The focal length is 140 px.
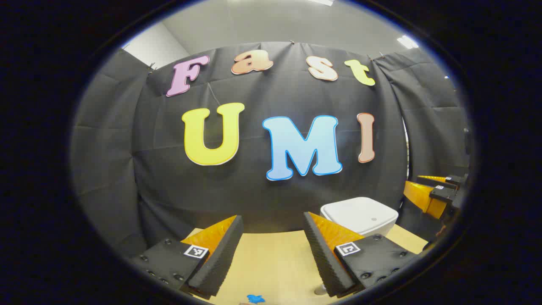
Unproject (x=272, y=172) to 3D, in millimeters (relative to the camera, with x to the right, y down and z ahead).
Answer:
(5, 82, 616)

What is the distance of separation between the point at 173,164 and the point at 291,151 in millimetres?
632

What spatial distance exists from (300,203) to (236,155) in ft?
1.341

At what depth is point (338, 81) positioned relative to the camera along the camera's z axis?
549 millimetres

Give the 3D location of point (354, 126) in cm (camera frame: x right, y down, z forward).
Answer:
(43.6, -18.0, 59.4)

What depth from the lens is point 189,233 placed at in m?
0.617

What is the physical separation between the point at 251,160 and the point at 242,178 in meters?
0.105

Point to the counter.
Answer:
(271,262)

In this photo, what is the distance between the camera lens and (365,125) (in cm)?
58.3

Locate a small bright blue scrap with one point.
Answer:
(255, 299)

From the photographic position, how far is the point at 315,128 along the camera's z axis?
23.30 inches

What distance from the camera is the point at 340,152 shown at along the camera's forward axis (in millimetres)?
594

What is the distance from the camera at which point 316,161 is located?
1.960 ft

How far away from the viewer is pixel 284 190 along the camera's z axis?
0.630m

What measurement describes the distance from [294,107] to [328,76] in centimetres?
30.2

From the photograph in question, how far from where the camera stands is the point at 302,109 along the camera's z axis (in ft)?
2.019
